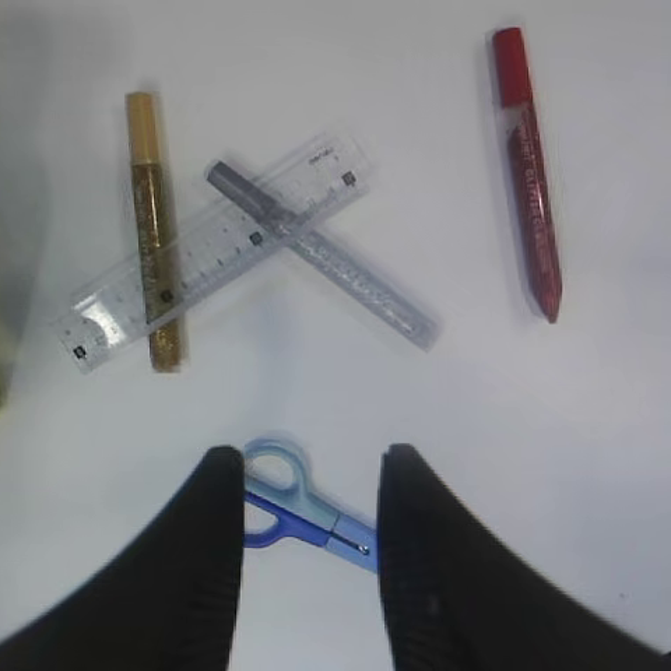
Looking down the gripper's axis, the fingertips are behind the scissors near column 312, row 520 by 0.17 m.
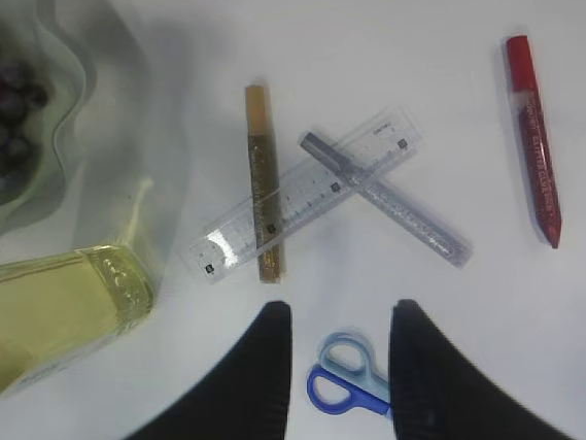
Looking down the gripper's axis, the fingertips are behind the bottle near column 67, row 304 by 0.14 m.
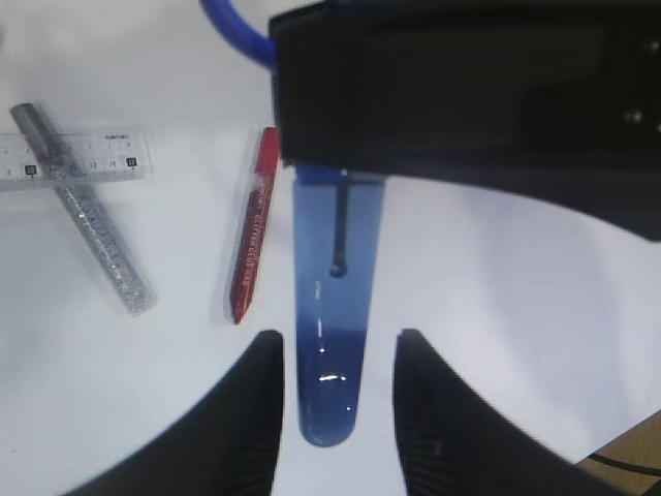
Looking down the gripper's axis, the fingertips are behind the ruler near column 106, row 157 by 0.18 m.
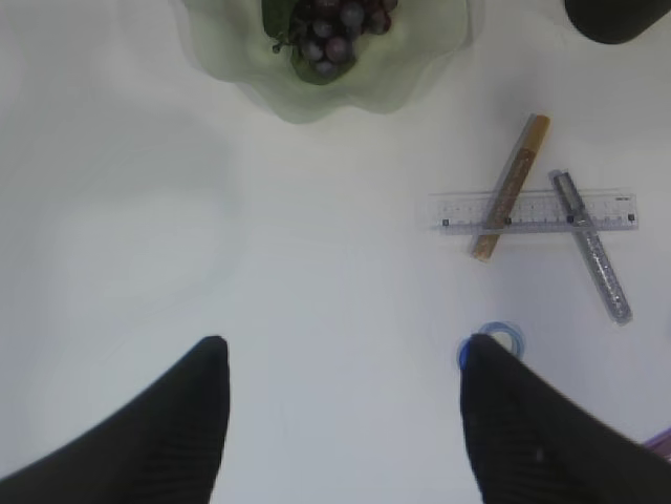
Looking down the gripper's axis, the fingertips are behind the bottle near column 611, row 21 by 0.36 m.
